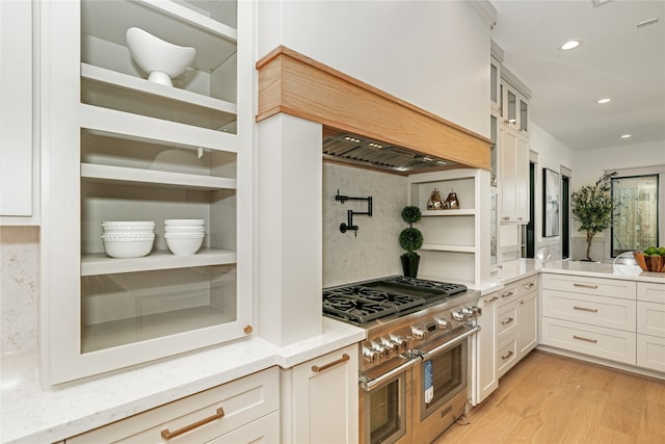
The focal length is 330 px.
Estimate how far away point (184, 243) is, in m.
1.241
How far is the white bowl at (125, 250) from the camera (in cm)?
110.5
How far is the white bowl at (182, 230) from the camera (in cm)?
124.5
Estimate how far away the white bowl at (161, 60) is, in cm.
118.8
